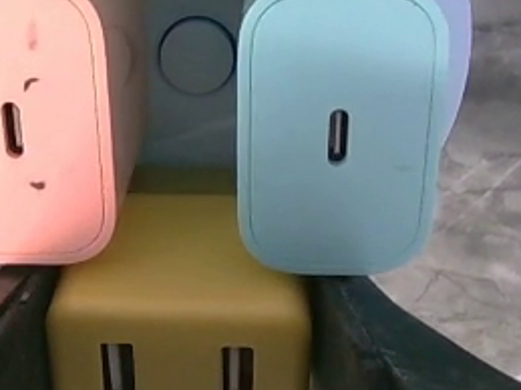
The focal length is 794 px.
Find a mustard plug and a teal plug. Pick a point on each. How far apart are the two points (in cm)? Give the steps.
Mustard plug: pixel (180, 310), depth ≈ 11.4 cm
Teal plug: pixel (343, 129), depth ≈ 10.7 cm
Offset in the image plane ≈ 3.4 cm
Depth offset = 11.4 - 10.7 = 0.7 cm
Total distance = sqrt(offset in the image plane^2 + depth offset^2) = sqrt(3.4^2 + 0.7^2) = 3.5 cm
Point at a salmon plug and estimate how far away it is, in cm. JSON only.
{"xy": [16, 129], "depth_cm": 11.2}
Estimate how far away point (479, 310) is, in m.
0.202
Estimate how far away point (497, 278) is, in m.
0.195
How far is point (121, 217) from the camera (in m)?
0.136
